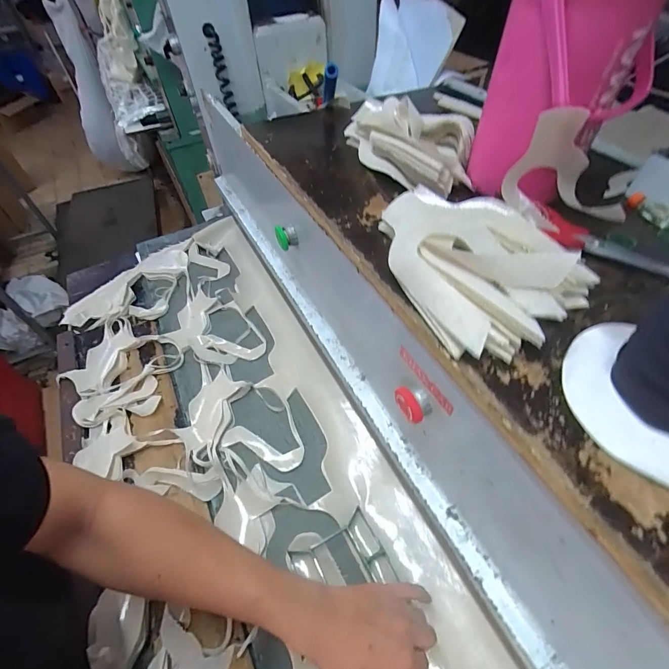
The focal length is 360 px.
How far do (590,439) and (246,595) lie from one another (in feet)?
1.043

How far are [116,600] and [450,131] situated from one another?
0.709 meters

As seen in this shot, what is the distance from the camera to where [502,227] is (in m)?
0.334

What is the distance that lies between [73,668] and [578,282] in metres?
0.522

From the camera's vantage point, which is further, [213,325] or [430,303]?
[213,325]

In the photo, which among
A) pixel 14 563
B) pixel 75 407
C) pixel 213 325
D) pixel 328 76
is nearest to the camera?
pixel 14 563

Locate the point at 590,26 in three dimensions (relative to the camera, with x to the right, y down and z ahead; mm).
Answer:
(210, -253, 297)

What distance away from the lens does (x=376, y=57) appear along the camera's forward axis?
0.843m

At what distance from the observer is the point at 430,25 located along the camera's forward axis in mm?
765

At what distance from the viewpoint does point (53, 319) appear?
6.895ft

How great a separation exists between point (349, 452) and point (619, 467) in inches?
15.07

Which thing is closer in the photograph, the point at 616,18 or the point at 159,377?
the point at 616,18

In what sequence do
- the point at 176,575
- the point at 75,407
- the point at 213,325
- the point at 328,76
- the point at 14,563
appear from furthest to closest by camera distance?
the point at 213,325, the point at 75,407, the point at 328,76, the point at 176,575, the point at 14,563

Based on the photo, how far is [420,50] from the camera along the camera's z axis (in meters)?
0.762

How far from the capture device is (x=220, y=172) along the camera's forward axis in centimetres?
95.1

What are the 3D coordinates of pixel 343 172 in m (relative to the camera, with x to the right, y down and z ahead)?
(0.012, -0.214, 0.478)

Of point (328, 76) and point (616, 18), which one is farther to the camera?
point (328, 76)

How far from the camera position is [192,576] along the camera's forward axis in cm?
32.9

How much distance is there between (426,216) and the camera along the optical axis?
339 millimetres

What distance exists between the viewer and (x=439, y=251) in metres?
0.308

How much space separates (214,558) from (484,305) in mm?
332

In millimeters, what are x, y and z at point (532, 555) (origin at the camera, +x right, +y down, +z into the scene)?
(249, 278, 454)

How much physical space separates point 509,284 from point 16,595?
17.04 inches
